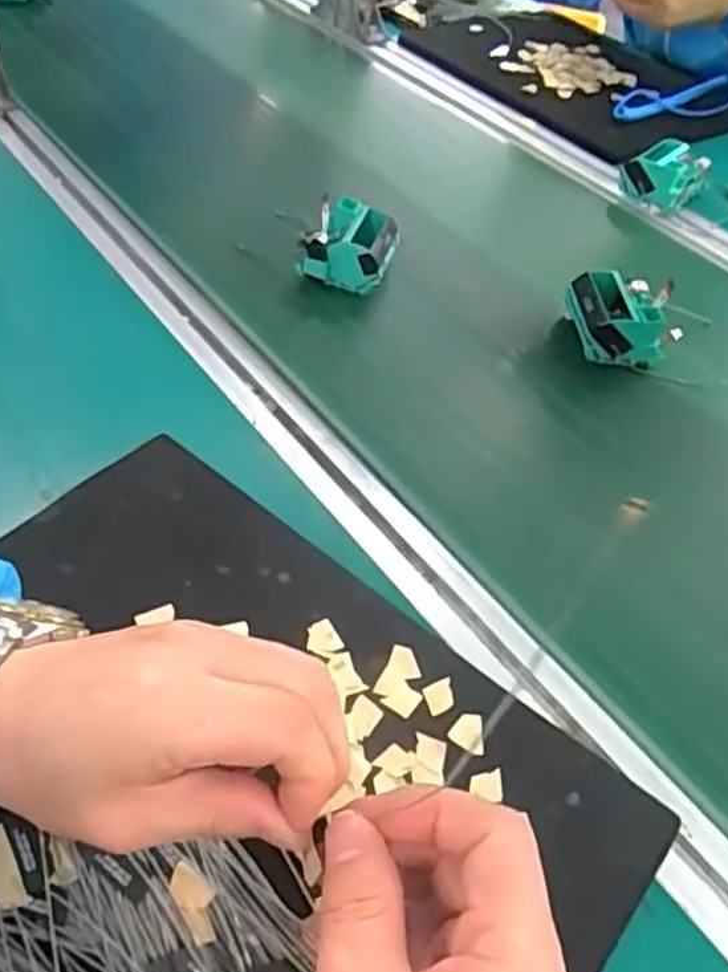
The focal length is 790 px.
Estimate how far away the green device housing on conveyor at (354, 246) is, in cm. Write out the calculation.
Edge pixels: (302, 234), (385, 274)
Physical size ≈ 6.9 cm
Apparent size = √((385 - 302)² + (274 - 234)²) = 92 px
Distance = focal length × physical size / apparent size = 790 × 6.9 / 92 = 59.2 cm
